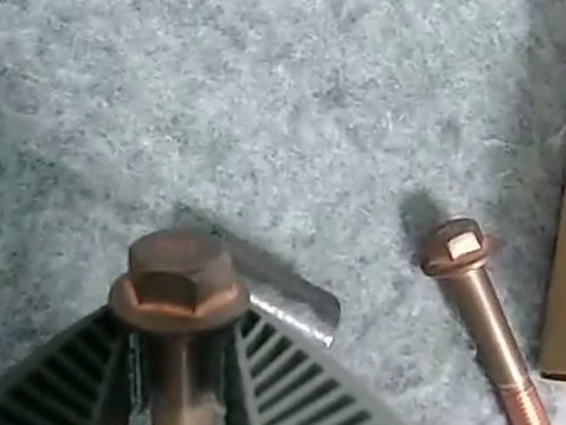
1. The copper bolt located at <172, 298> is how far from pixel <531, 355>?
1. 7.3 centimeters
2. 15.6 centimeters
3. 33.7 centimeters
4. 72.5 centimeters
2. 15.6 centimeters
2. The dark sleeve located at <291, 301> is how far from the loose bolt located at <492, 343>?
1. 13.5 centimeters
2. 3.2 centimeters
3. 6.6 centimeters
3. 6.6 centimeters
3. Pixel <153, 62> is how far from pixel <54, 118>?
2.9 centimeters.
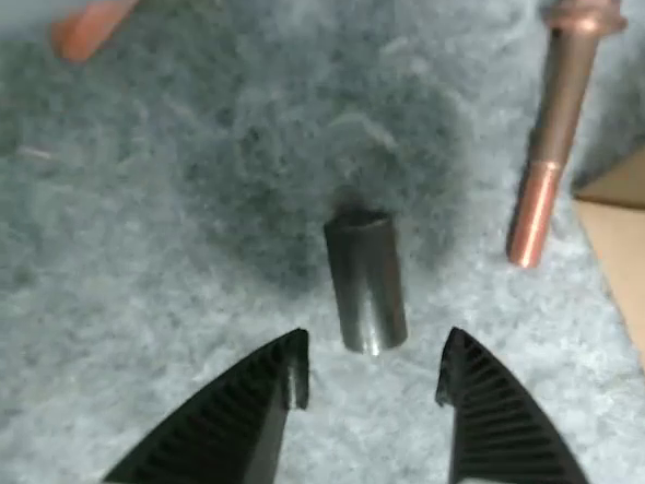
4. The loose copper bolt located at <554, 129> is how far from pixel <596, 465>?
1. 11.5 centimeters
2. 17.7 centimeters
1. 11.5 centimeters
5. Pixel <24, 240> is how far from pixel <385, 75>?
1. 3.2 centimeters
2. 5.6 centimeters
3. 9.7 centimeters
3. 9.7 centimeters
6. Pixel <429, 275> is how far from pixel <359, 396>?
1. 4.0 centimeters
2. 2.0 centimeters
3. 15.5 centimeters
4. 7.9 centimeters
1. 4.0 centimeters
